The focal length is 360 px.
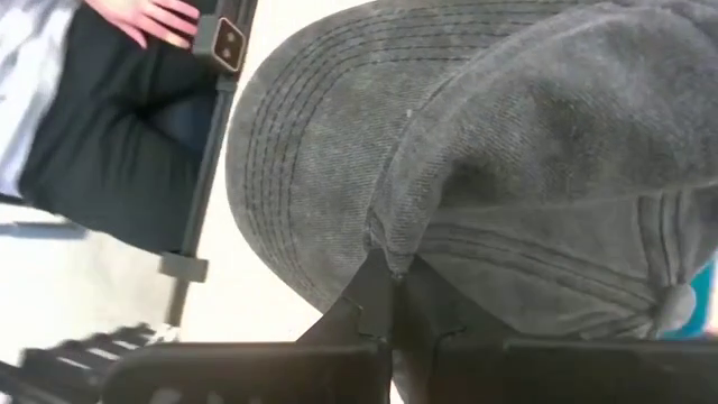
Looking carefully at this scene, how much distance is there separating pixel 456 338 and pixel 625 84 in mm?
101

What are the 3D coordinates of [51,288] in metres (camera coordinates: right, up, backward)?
(-0.852, -0.235, -0.999)

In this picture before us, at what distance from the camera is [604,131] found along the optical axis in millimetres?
111

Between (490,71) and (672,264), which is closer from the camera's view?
(490,71)

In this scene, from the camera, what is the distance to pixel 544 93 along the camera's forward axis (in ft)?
0.342

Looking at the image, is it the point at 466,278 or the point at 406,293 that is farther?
the point at 466,278

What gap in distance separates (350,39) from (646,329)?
0.156 m

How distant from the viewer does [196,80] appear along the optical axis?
2.636ft

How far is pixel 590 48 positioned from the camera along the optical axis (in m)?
0.108

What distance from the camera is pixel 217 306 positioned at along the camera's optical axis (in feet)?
1.366

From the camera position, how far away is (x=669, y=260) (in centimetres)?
13.4

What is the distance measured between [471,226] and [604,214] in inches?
1.95

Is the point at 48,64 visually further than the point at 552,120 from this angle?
Yes

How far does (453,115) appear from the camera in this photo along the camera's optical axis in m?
0.100

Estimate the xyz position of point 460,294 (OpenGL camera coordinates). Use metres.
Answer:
(0.022, -0.019, -0.076)

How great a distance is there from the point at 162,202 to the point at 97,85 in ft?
0.929

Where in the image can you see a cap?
[506, 168]

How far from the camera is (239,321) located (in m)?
0.409
